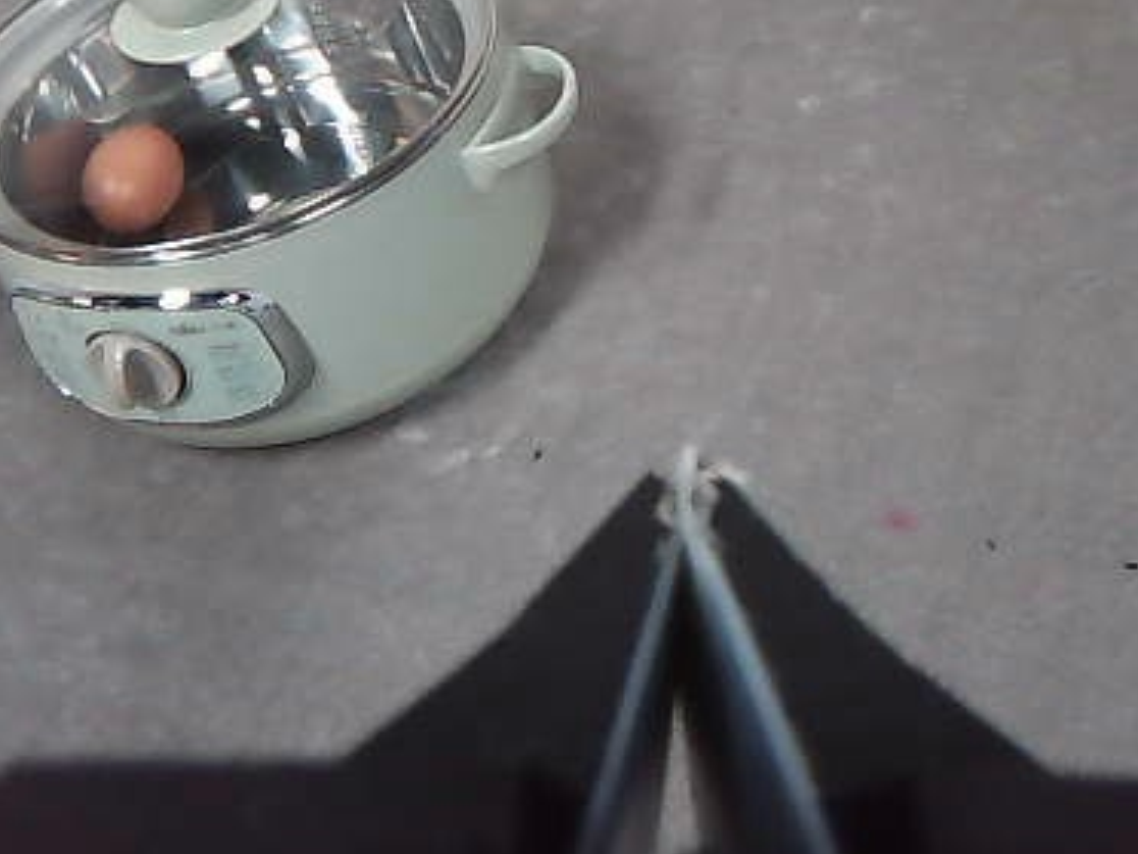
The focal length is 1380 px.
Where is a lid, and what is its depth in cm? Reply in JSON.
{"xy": [249, 65], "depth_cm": 65.5}
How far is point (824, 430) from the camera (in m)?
0.59
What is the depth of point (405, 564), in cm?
56.4
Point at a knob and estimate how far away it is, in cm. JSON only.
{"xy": [139, 371], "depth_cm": 53.8}
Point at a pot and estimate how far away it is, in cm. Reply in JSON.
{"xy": [249, 172], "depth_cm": 67.3}
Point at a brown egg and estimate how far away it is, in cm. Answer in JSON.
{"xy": [133, 179], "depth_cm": 62.8}
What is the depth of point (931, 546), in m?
0.54
